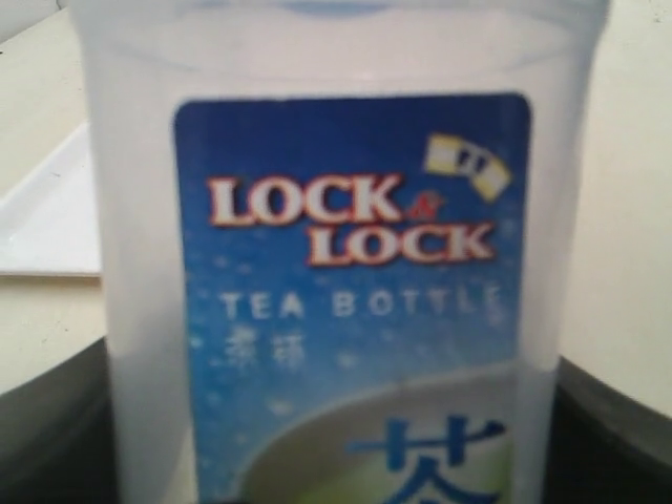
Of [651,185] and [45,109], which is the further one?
[45,109]

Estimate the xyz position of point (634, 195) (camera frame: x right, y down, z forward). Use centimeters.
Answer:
(13.8, -1.5, 24.0)

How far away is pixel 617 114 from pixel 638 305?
0.155 metres

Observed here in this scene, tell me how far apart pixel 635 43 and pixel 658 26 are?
4.1 centimetres

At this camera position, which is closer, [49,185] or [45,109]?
[49,185]

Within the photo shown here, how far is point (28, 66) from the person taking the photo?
1.598ft

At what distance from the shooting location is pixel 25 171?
0.321 m

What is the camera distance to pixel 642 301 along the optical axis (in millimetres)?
190

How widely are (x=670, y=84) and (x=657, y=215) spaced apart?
5.62 inches

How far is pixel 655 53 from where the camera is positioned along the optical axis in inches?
14.30

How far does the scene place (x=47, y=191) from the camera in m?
0.291

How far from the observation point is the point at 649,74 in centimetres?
33.8

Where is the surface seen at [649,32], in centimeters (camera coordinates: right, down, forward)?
(23.8, -14.9, 39.4)

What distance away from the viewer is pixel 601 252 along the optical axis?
21.2cm

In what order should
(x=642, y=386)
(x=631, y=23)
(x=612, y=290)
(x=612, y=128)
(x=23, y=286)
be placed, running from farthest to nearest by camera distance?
1. (x=631, y=23)
2. (x=612, y=128)
3. (x=23, y=286)
4. (x=612, y=290)
5. (x=642, y=386)

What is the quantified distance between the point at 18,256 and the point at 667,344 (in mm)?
271

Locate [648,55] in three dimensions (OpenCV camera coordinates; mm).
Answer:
(218, -120, 362)

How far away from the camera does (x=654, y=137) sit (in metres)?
0.278

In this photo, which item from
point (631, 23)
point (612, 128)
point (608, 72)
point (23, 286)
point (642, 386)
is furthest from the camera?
point (631, 23)

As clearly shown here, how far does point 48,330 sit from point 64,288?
0.024 meters

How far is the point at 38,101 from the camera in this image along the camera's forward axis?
1.357ft

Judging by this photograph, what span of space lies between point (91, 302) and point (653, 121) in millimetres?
303

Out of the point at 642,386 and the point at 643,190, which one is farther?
the point at 643,190
